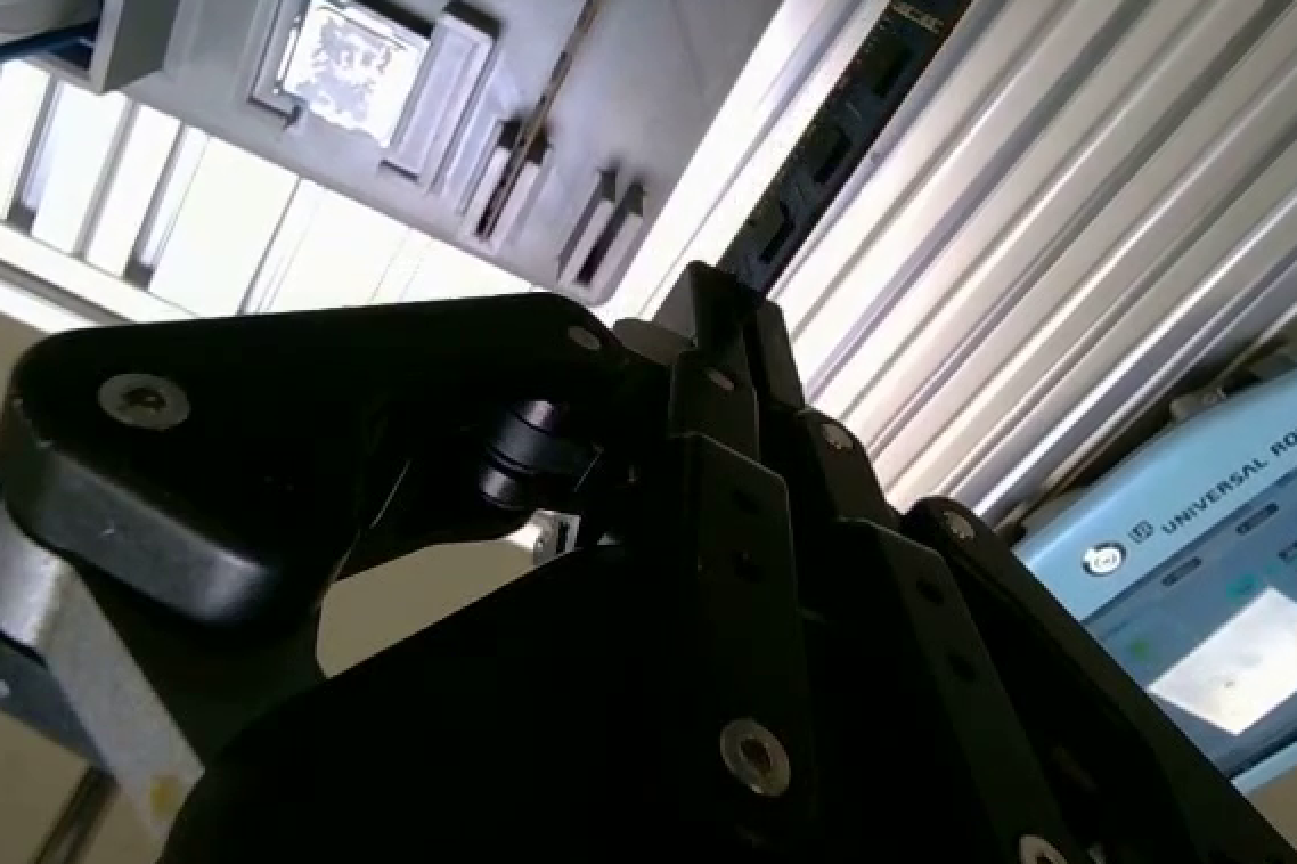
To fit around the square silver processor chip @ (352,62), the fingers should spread 37 mm.
